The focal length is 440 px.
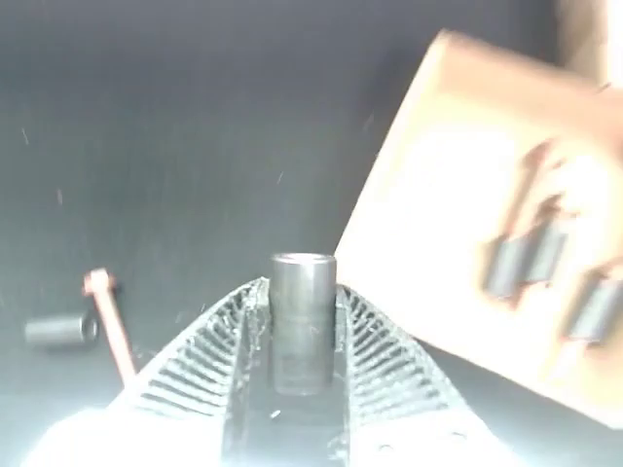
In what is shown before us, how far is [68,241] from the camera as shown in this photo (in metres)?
0.278

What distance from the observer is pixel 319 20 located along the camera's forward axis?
11.09 inches

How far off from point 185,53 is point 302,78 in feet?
0.261

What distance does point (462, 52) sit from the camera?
0.825ft

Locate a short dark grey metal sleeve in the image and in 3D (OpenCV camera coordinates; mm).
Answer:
[302, 331], at (-1, 28, 118)

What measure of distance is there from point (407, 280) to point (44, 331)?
8.65 inches

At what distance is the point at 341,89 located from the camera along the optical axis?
0.273 metres

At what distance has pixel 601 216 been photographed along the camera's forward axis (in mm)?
239

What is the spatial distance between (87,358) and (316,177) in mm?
174

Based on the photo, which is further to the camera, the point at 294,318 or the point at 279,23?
the point at 279,23

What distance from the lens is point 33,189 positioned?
287mm

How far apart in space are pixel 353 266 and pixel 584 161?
13.9 cm

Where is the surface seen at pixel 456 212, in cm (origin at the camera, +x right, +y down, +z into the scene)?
(8.4, -0.8, 24.9)

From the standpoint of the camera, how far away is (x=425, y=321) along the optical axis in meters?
0.245

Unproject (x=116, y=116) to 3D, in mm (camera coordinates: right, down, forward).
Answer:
(-124, -72, 287)

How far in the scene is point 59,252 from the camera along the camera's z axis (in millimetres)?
278

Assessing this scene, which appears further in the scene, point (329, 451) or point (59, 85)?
point (59, 85)
